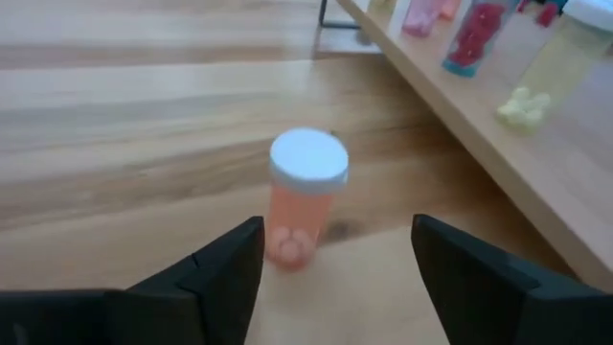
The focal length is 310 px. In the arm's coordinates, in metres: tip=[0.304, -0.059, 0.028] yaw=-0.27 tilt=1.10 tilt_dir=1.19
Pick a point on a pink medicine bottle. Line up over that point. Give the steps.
Pink medicine bottle: at (309, 157)
Where the gripper would land: (312, 279)
Gap right in the picture: about -0.014 m
Gap up in the picture: about 0.014 m
Picture right, in the arm's axes = (cos(yaw), sin(yaw)) = (cos(-0.27), sin(-0.27)) = (0.964, -0.267)
Picture up, in the arm's axes = (-sin(yaw), cos(yaw)) = (0.267, 0.964)
Move = gap right * picture right + gap up * picture up = -0.014 * (0.964, -0.267) + 0.014 * (0.267, 0.964) = (-0.010, 0.017) m
New position = tip + move = (0.304, -0.059) + (-0.010, 0.017) = (0.294, -0.042) m
Distance to move = sqrt((-0.010)^2 + 0.017^2) = 0.01972 m
Lined up to begin with (within 0.02 m)? 0.01972 < 0.02, so yes
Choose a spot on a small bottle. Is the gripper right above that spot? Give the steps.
Small bottle: at (578, 46)
Where the gripper would land: (312, 279)
Gap right in the picture: about 0.097 m
Gap up in the picture: about 0.072 m
Picture right, in the arm's axes = (cos(yaw), sin(yaw)) = (cos(-0.27), sin(-0.27)) = (0.964, -0.267)
Picture up, in the arm's axes = (-sin(yaw), cos(yaw)) = (0.267, 0.964)
Move = gap right * picture right + gap up * picture up = 0.097 * (0.964, -0.267) + 0.072 * (0.267, 0.964) = (0.113, 0.044) m
New position = tip + move = (0.304, -0.059) + (0.113, 0.044) = (0.417, -0.015) m
Distance to move = sqrt(0.113^2 + 0.044^2) = 0.121 m
Lined up (within 0.02 m)? 0.121 >= 0.02, so no
